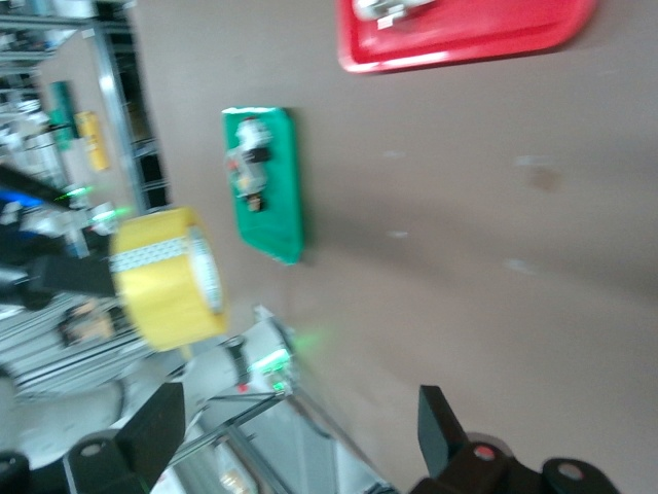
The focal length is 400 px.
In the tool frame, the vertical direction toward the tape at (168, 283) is up.
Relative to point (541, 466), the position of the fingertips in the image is higher.
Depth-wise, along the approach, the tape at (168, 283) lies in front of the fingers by 4.8 in.
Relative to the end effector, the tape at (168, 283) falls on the left.
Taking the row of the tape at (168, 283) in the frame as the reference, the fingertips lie below it.
